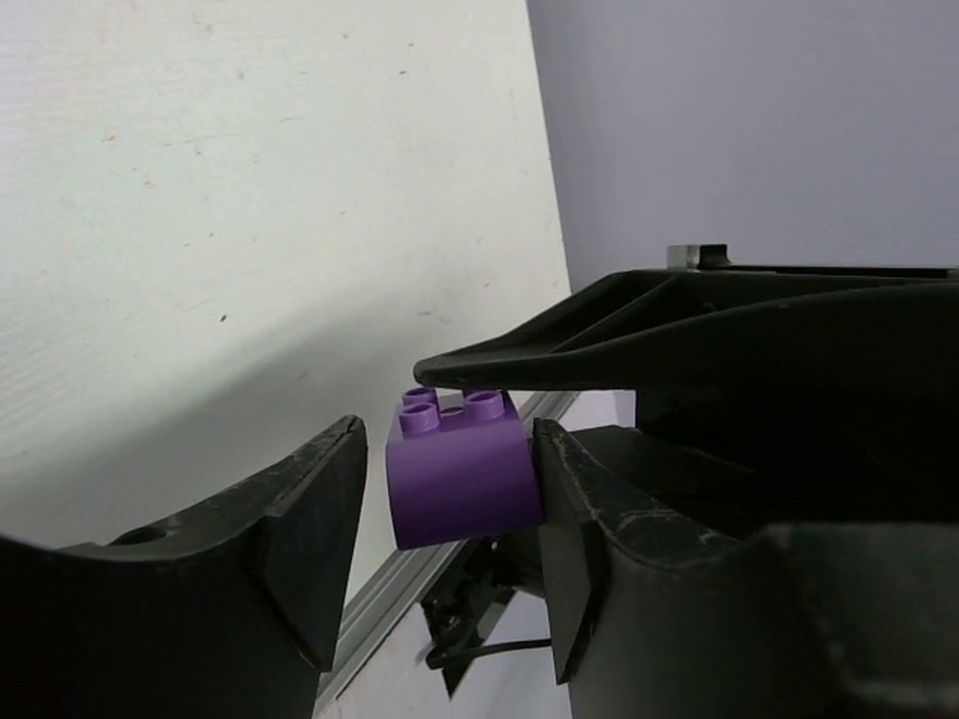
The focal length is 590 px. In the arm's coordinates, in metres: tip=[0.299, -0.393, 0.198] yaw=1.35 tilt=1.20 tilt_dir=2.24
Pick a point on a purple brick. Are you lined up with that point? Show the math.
Purple brick: pixel (460, 478)
Spot straight below the gripper: (93, 387)
Error right in the image ≈ -0.017 m (as if seen from straight overhead; perspective puts the point's pixel right of the landing spot)
Error up in the image ≈ -0.006 m
Image right, in the arm's axes = (cos(yaw), sin(yaw)) = (cos(1.35), sin(1.35)) = (0.219, 0.976)
Image up, in the arm's axes = (-sin(yaw), cos(yaw)) = (-0.976, 0.219)
Move = error right · image right + error up · image up = -0.017 · (0.219, 0.976) + (-0.006) · (-0.976, 0.219) = (0.002, -0.018) m
New position = tip + move = (0.299, -0.393) + (0.002, -0.018) = (0.301, -0.411) m
Length of the move = √(0.002² + (-0.018)²) = 0.018 m
Lined up (within 0.02 m)? 0.018 < 0.02, so yes
